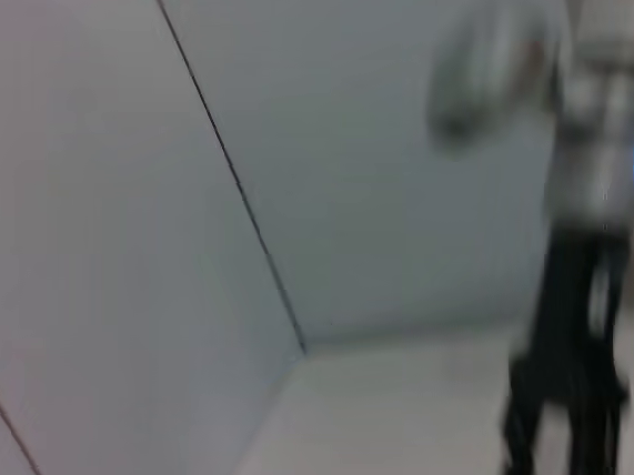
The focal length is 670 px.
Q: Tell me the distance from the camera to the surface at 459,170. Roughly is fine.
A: 73 cm
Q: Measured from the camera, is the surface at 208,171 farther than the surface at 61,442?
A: yes
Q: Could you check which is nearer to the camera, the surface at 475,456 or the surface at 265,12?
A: the surface at 475,456
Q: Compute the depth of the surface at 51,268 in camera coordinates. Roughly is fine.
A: 53 cm
